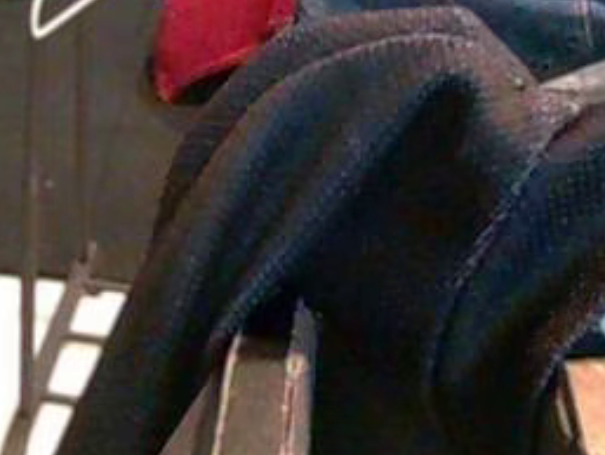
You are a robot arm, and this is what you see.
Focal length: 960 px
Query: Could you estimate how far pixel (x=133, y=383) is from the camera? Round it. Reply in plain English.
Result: 10 centimetres or so.
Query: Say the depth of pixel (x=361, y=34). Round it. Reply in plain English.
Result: About 11 centimetres from the camera.
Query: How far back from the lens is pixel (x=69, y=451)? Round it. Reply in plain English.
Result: I'd estimate 11 centimetres.
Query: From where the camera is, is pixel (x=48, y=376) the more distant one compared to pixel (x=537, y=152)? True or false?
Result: True.
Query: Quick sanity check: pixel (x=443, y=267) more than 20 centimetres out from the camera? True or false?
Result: False.
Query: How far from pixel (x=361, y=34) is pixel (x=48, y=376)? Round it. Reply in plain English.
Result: approx 112 centimetres
